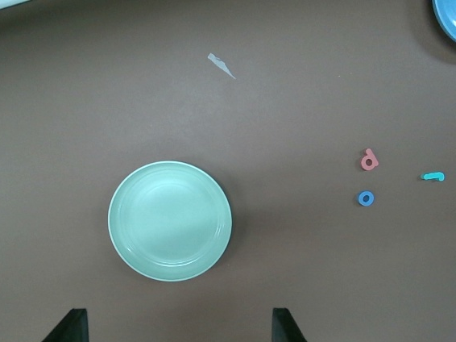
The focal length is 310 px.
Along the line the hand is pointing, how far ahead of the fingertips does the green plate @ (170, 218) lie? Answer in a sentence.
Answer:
The gripper's remaining advance to be level with the green plate @ (170, 218) is 14 inches.
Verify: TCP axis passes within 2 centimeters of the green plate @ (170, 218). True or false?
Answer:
false
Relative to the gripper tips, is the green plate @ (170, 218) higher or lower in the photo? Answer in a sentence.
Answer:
In the photo, the green plate @ (170, 218) appears higher than the gripper tips.
